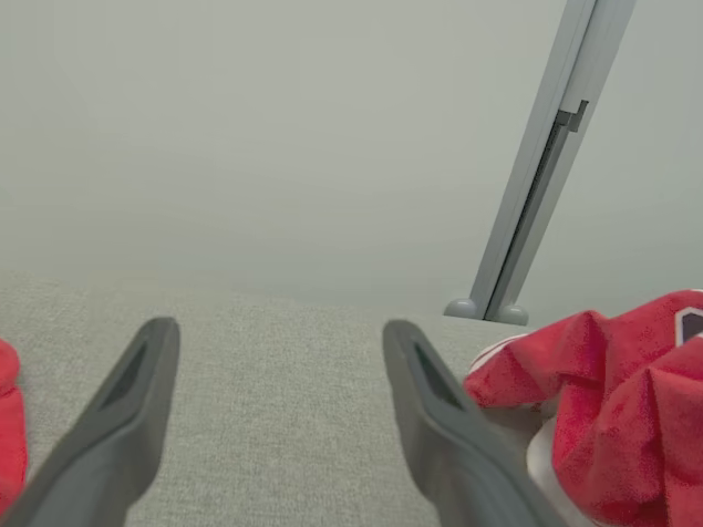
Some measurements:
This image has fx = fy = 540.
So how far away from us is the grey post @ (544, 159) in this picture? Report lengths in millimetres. 683 mm.
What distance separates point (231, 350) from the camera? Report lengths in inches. 12.7 in.
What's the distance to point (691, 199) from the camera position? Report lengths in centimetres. 69.8 cm.
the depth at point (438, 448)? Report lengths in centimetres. 7.8 cm.
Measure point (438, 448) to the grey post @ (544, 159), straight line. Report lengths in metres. 0.660 m.
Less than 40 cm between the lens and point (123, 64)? Nope.
